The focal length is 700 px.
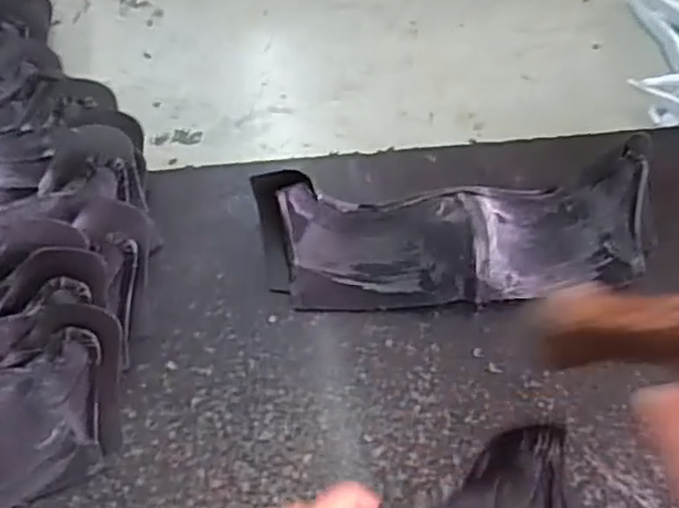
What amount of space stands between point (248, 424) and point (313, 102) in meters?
0.212

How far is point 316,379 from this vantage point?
345 millimetres

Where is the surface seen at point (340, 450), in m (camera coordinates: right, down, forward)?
(0.001, 0.092, 0.331)

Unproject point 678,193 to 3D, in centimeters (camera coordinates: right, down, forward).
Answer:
(19.4, -3.4, 40.1)

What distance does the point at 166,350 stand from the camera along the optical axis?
1.144 ft

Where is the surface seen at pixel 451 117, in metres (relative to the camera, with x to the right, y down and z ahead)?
(0.071, -0.087, 0.444)

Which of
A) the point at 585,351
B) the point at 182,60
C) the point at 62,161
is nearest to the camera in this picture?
the point at 585,351

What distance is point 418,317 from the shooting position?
0.356 m

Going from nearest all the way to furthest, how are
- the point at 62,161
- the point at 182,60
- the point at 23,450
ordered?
1. the point at 23,450
2. the point at 62,161
3. the point at 182,60

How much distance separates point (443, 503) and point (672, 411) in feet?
0.368

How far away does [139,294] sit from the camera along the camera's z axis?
35.7 cm

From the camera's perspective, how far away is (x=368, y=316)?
1.168 feet

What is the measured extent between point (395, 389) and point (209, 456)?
94 mm

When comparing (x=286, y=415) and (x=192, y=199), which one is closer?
(x=286, y=415)

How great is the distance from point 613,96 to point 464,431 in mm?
244

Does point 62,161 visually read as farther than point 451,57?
No

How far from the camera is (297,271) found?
14.29 inches

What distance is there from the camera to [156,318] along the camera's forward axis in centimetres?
35.5

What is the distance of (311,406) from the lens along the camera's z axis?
1.114ft

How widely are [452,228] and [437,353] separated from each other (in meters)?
0.063

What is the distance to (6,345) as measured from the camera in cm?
32.3

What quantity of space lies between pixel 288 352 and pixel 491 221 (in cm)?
12.3
